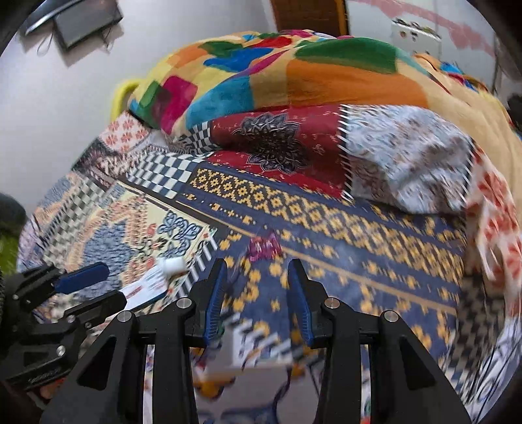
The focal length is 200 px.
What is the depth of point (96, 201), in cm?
26.7
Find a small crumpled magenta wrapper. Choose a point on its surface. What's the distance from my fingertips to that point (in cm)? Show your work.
Where the fingertips would meet: pixel (256, 271), depth ≈ 12.9 cm
Small crumpled magenta wrapper: pixel (263, 248), depth ≈ 15.6 cm
Ahead = object depth − fingertip depth = 15.6 − 12.9 = 2.7 cm
Right of the fingertips ≈ 0.5 cm
Down from the fingertips ≈ -1.1 cm
Total distance = √(ahead² + right² + down²) = √(2.7² + 0.5² + (-1.1)²) = 3.0 cm
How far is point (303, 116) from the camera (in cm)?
21.4
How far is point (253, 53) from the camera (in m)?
0.391
